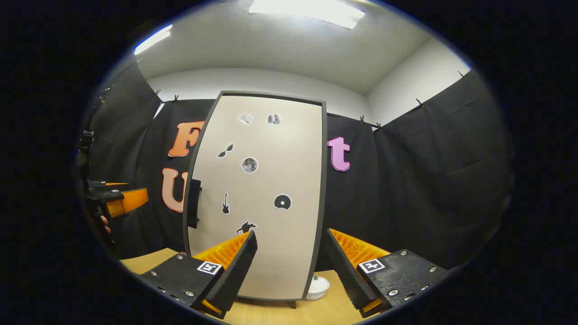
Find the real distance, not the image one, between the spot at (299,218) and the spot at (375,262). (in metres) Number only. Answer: 0.370
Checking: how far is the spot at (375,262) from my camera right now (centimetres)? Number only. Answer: 6.3
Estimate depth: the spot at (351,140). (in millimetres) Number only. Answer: 1155
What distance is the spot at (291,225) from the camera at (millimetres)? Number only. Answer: 408
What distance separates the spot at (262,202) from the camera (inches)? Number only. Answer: 16.3
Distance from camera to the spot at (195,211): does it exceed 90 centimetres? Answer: No.
